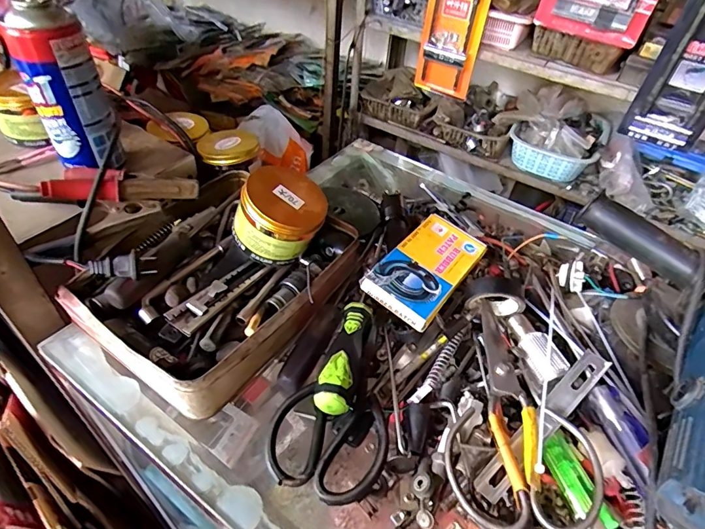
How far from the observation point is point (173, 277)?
0.41 meters

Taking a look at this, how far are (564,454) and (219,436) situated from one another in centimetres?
39.9

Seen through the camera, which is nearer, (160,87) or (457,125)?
(457,125)

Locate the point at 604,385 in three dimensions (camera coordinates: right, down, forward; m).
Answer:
(0.214, 0.103, 0.363)

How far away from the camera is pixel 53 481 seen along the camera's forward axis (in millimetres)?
653

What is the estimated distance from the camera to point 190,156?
0.53 m

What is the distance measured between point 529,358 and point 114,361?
0.38m

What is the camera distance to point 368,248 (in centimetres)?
50.4

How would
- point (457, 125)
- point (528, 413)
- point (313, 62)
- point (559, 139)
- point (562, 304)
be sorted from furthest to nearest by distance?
point (313, 62) → point (457, 125) → point (559, 139) → point (562, 304) → point (528, 413)

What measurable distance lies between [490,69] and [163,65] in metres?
1.13

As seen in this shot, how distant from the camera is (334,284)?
1.467 feet

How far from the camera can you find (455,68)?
102.8 centimetres

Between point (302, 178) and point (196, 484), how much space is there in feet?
0.95

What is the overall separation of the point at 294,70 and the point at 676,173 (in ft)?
3.84

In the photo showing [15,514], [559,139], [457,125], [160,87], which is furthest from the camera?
[160,87]

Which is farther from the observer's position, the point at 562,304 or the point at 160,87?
the point at 160,87

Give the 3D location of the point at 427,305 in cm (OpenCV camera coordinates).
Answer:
(7.0, 3.8, 39.9)

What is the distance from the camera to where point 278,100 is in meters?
1.38

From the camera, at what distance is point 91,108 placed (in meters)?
0.43

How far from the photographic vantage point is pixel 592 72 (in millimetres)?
923

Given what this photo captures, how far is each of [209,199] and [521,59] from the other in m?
0.84

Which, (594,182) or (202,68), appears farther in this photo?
(202,68)

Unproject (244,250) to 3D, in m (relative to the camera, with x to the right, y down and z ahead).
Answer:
(-0.109, -0.014, 0.433)
